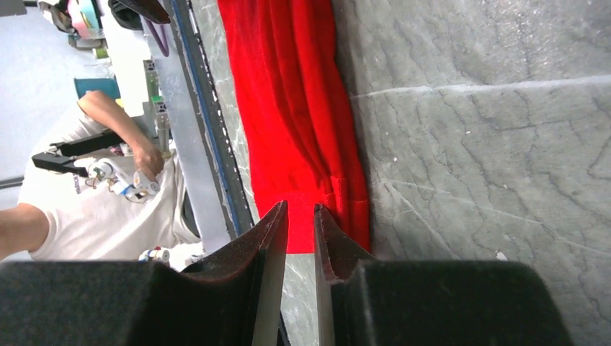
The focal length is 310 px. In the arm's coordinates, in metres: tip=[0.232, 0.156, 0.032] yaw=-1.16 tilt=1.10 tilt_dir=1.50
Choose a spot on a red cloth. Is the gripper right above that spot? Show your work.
Red cloth: at (306, 169)
Going straight down, the gripper lands at: (340, 198)
Gap right in the image ≈ -0.010 m
Gap up in the image ≈ 0.015 m
Image right, in the arm's axes = (cos(yaw), sin(yaw)) = (cos(-1.16), sin(-1.16)) = (0.399, -0.917)
Image up, in the arm's axes = (-sin(yaw), cos(yaw)) = (0.917, 0.399)
Move = gap right × image right + gap up × image up = -0.010 × (0.399, -0.917) + 0.015 × (0.917, 0.399) = (0.010, 0.015) m
New position = tip + move = (0.232, 0.156) + (0.010, 0.015) = (0.242, 0.171) m
Distance to move = √(0.010² + 0.015²) = 0.018 m
Lined up (within 0.02 m)? 0.018 < 0.02, so yes
